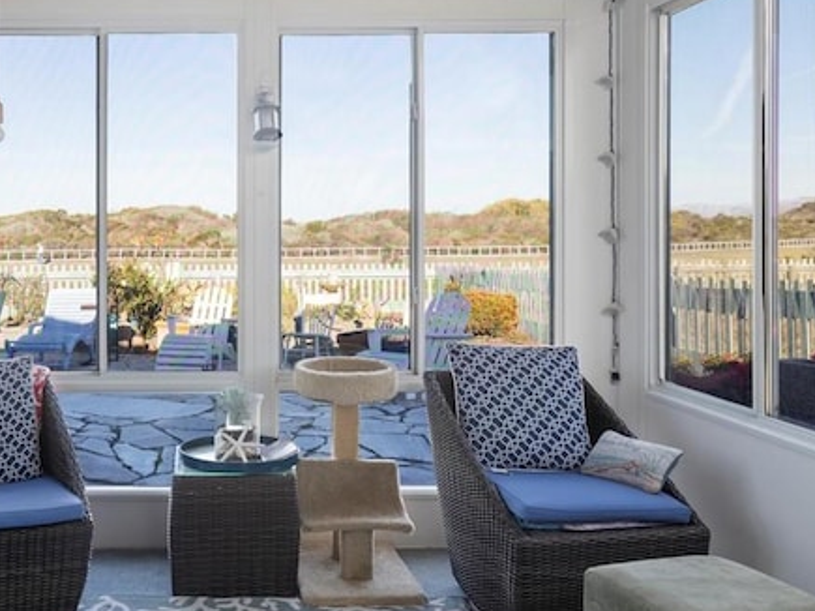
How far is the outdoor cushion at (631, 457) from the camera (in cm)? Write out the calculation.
Edges: (590, 449), (670, 472)
True size ~ 30.4 cm
Size in pixels = sqrt((670 - 590)**2 + (472 - 449)**2) = 83 px
Focal length ~ 830 px
Depth = focal length * true size / size in pixels = 830 * 30.4 / 83 = 304.0 cm
